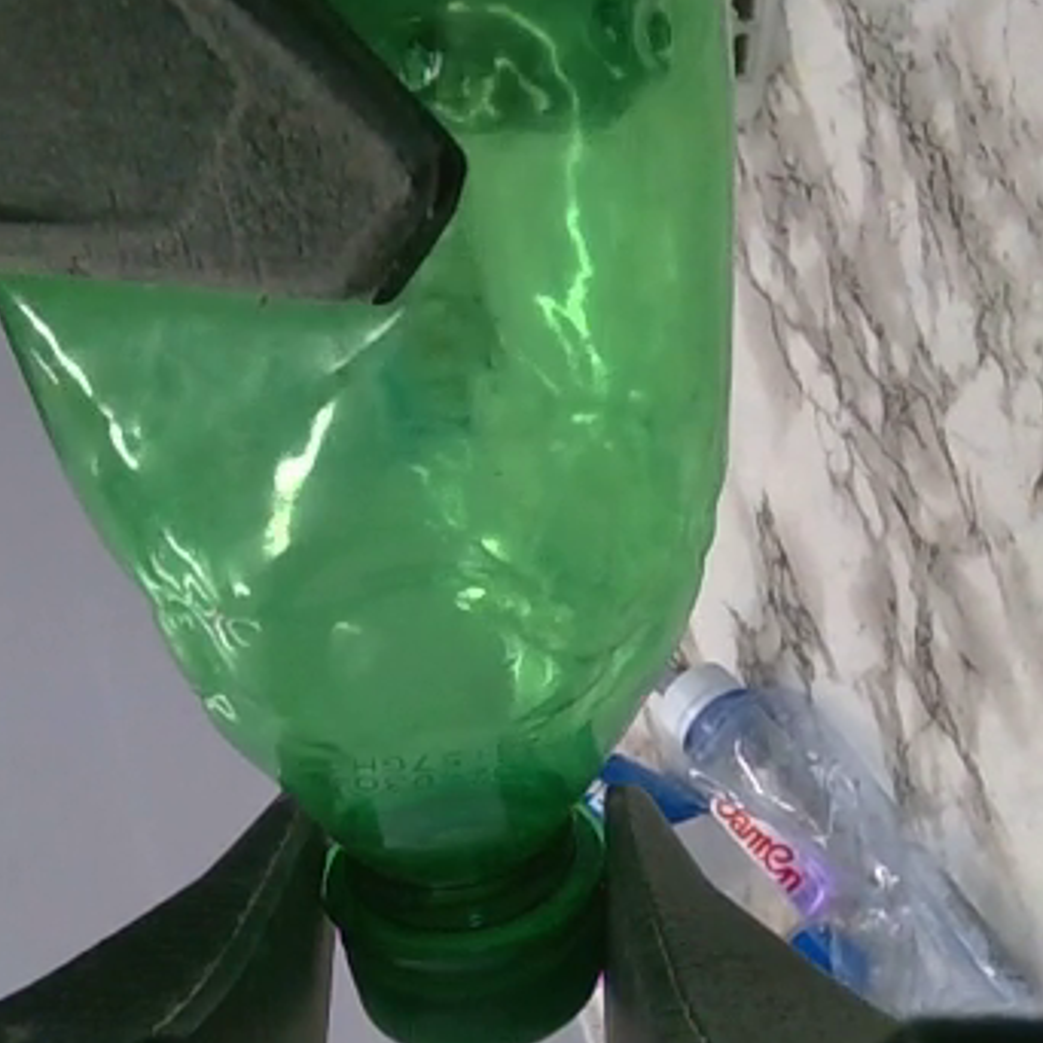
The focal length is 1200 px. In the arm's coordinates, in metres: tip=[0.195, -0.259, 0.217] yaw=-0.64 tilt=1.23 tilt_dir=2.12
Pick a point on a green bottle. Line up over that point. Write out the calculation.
Green bottle: at (413, 523)
Where the gripper would land: right of the picture
Error right in the picture: about 0.030 m (measured in the arm's xy plane; from this camera angle, the point appears left of the landing spot)
Error up in the picture: about 0.052 m
Picture right, in the arm's axes = (cos(yaw), sin(yaw)) = (cos(-0.64), sin(-0.64)) = (0.802, -0.597)
Picture up, in the arm's axes = (-sin(yaw), cos(yaw)) = (0.597, 0.802)
Move = error right * picture right + error up * picture up = 0.030 * (0.802, -0.597) + 0.052 * (0.597, 0.802) = (0.055, 0.024) m
New position = tip + move = (0.195, -0.259) + (0.055, 0.024) = (0.250, -0.235) m
Distance to move = sqrt(0.055^2 + 0.024^2) = 0.060 m
Lined up already (within 0.02 m)? 0.060 >= 0.02, so no
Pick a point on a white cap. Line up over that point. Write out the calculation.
White cap: at (706, 684)
Where the gripper would land: right of the picture
Error right in the picture: about -0.220 m
Error up in the picture: about -0.136 m
Picture right, in the arm's axes = (cos(yaw), sin(yaw)) = (cos(-0.64), sin(-0.64)) = (0.802, -0.597)
Picture up, in the arm's axes = (-sin(yaw), cos(yaw)) = (0.597, 0.802)
Move = error right * picture right + error up * picture up = -0.220 * (0.802, -0.597) + (-0.136) * (0.597, 0.802) = (-0.258, 0.022) m
New position = tip + move = (0.195, -0.259) + (-0.258, 0.022) = (-0.063, -0.237) m
Distance to move = sqrt((-0.258)^2 + 0.022^2) = 0.259 m
Lined up already (within 0.02 m)? 0.259 >= 0.02, so no
